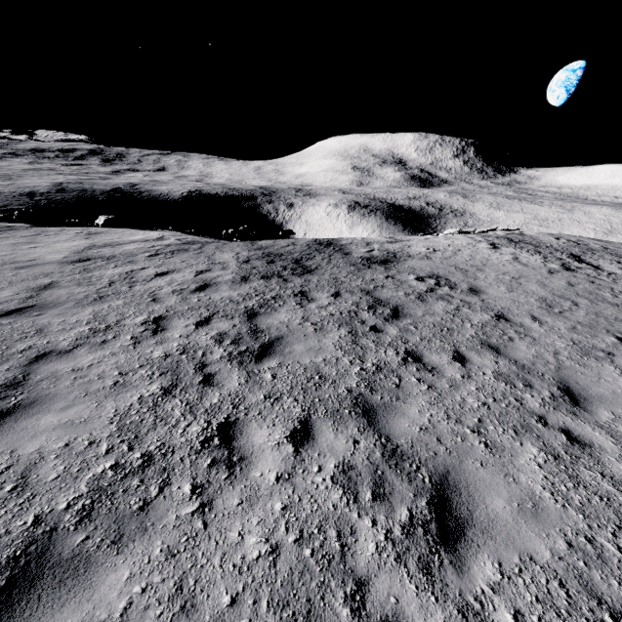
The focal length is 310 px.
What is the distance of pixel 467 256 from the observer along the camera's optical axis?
16.5m

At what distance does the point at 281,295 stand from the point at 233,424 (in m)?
5.32

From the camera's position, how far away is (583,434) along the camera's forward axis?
4.81 meters

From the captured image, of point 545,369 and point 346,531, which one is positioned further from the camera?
point 545,369

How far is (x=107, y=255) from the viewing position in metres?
12.0

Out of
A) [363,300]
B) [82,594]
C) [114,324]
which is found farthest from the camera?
[363,300]

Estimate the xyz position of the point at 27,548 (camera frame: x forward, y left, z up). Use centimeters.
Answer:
(283, 256, -215)

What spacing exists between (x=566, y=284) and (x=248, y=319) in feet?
42.6

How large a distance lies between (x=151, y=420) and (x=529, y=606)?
182 inches

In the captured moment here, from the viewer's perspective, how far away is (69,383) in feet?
16.5

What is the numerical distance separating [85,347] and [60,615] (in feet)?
15.3

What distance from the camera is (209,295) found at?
897 cm

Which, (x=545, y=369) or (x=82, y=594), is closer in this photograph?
(x=82, y=594)

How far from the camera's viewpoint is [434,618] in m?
2.59

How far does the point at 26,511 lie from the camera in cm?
313

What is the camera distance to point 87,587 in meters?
2.62

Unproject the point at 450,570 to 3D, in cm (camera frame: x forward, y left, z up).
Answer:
(294, -131, -244)

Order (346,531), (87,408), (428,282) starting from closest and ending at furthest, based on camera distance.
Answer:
(346,531) → (87,408) → (428,282)

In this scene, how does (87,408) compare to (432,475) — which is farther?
(87,408)

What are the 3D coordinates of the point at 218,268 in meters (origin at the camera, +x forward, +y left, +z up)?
(11.47, 3.41, 1.58)

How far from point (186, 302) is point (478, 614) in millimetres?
7992

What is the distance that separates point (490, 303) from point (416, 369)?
552cm

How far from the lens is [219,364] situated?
586 cm
